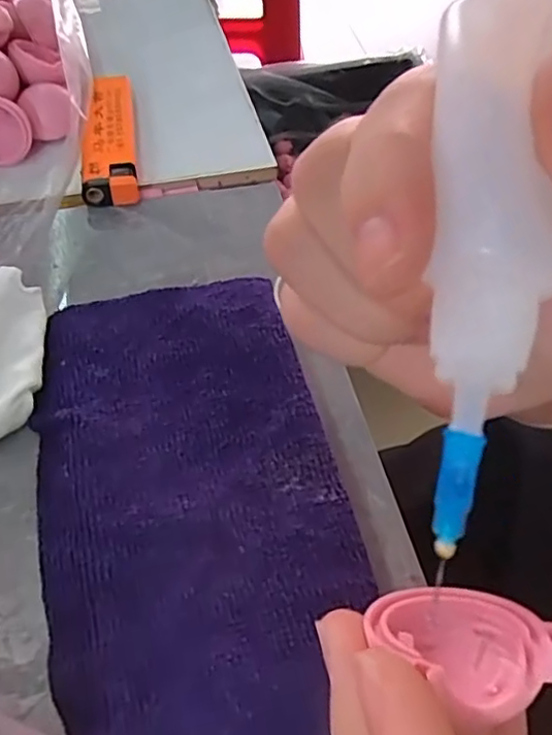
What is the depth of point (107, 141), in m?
0.276
